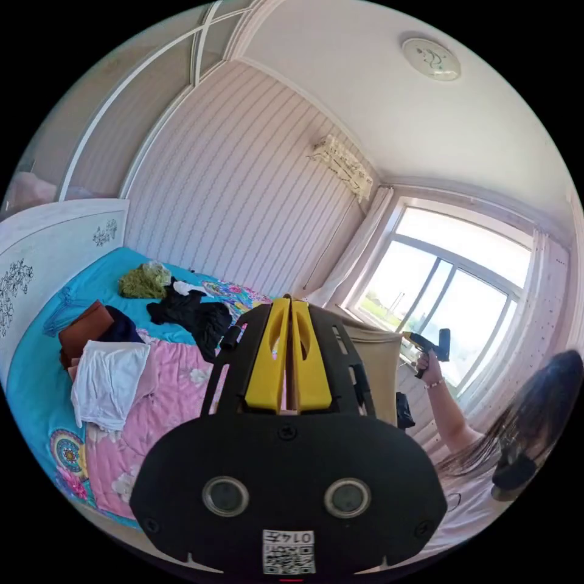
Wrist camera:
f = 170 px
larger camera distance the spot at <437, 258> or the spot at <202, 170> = The spot at <437, 258>
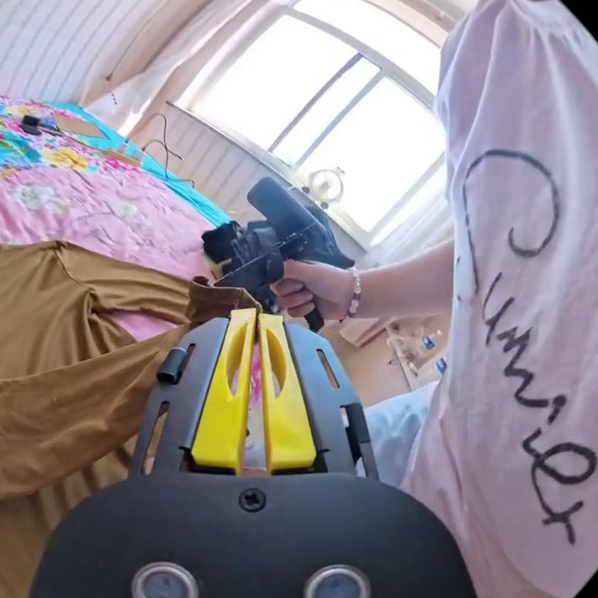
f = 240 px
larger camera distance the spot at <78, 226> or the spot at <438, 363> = The spot at <438, 363>
